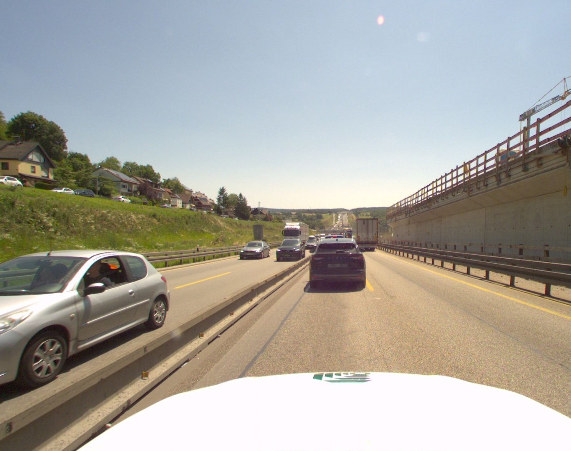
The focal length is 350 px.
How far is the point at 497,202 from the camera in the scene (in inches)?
756

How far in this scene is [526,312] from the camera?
21.4ft

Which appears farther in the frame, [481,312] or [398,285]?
[398,285]

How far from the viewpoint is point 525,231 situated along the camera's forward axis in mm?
16292

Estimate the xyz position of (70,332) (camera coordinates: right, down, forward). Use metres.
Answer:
(-2.55, 1.29, 4.69)

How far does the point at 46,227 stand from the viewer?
1218 inches

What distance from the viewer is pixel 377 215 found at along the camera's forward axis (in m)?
41.8

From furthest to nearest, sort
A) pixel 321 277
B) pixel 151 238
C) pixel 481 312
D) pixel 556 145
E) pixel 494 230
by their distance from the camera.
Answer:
pixel 151 238 → pixel 494 230 → pixel 556 145 → pixel 321 277 → pixel 481 312

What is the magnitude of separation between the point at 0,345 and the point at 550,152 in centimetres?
1608

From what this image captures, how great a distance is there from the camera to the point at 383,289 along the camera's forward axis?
34.5 feet

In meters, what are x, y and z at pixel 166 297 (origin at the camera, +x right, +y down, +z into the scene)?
(-2.12, 1.32, 6.86)

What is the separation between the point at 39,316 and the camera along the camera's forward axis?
4.67m

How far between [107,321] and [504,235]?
794 inches

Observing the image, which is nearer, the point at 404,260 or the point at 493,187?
the point at 493,187

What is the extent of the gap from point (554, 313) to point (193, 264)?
815 inches

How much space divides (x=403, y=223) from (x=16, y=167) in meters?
66.2

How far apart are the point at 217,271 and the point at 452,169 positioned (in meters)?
17.7

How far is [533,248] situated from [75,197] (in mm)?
53686

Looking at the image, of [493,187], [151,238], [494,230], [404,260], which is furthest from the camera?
[151,238]

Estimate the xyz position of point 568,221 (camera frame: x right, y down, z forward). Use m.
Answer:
(11.72, -0.20, 12.99)

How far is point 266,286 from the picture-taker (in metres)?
10.1

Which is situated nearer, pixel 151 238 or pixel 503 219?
pixel 503 219

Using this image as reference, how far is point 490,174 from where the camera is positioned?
1829 centimetres
